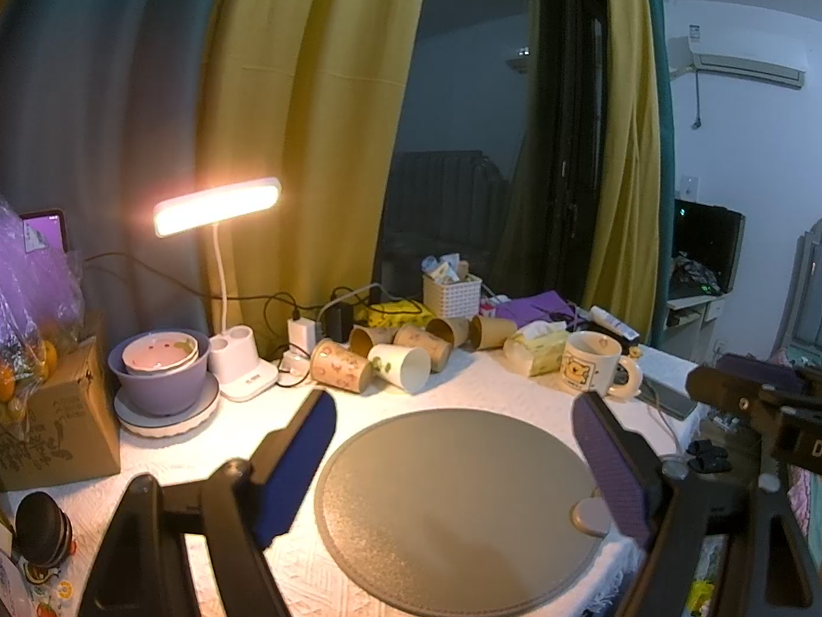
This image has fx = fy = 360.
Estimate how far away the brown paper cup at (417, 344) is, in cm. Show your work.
Actual span: about 9.6 cm
Endpoints: (397, 333), (447, 360)
Span in pixels = sqrt((447 - 397)^2 + (360 - 333)^2) = 57 px
Distance from the camera = focal length * actual span / span in pixels = 360 * 9.6 / 57 = 60.6 cm
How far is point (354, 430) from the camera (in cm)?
44.4
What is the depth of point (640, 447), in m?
0.08
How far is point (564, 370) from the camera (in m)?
0.58
